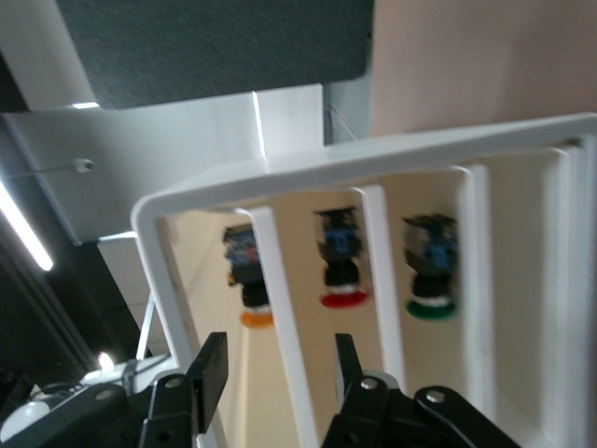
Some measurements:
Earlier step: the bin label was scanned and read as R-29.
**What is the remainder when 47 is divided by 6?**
5

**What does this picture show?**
It shows a robot gripper's view of a divided white tray holding small dark components with brightly colored caps.

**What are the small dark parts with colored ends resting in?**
A white divided tray

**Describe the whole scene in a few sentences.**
A white tray split into compartments by slim dividers holds a few small dark parts with colored round ends. Two black gripper fingers reach in from the bottom edge. Behind the tray are a grey panel, a pale surface and a dim room with bright lights.

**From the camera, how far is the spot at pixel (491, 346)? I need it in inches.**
9.9

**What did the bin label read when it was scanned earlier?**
The bin label read R-29.

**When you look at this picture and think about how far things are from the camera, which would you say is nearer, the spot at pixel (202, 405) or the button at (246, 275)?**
spot at pixel (202, 405)

